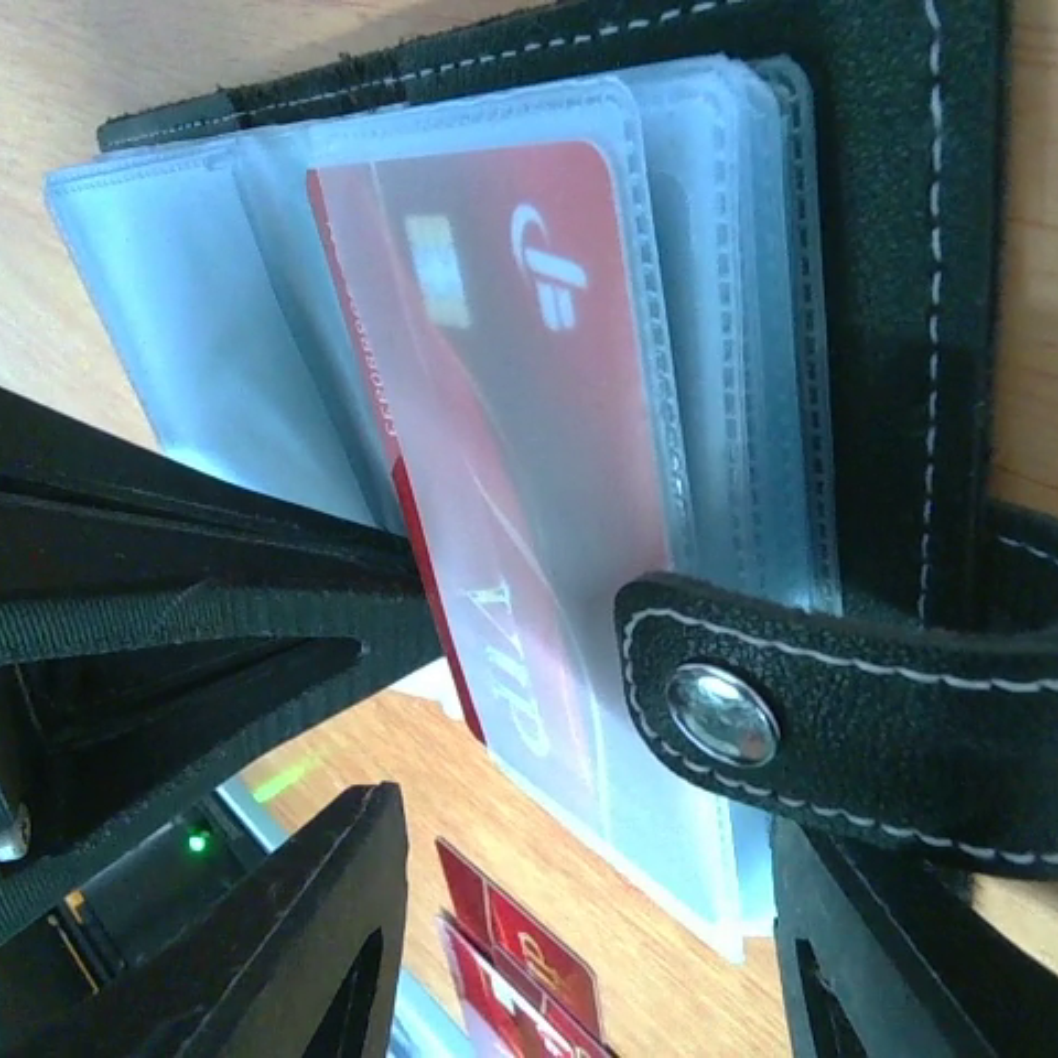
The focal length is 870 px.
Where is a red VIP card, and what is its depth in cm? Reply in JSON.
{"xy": [479, 258], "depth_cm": 8.0}
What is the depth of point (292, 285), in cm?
11.8
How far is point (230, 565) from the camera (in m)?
0.108
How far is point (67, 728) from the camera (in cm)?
12.5
